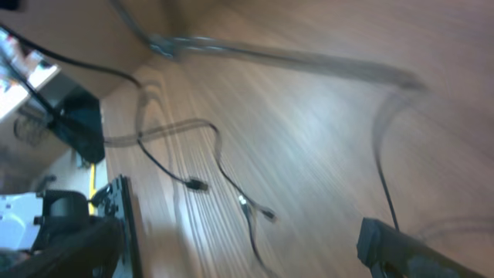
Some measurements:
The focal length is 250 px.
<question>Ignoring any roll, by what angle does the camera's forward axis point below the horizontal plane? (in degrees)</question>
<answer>50 deg.</answer>
